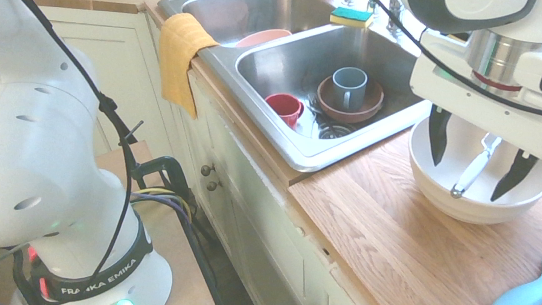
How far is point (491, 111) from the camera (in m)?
0.428
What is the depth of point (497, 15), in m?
0.313
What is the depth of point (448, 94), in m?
0.460
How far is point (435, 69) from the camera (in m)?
0.463
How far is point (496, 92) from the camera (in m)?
0.418
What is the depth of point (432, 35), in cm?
46.2
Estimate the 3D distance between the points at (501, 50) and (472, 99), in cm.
8.6
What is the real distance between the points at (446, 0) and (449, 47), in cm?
14.2
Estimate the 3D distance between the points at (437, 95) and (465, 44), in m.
0.070
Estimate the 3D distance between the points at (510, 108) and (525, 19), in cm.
10.6
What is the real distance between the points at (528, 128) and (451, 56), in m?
0.108
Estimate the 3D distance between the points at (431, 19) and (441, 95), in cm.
16.6
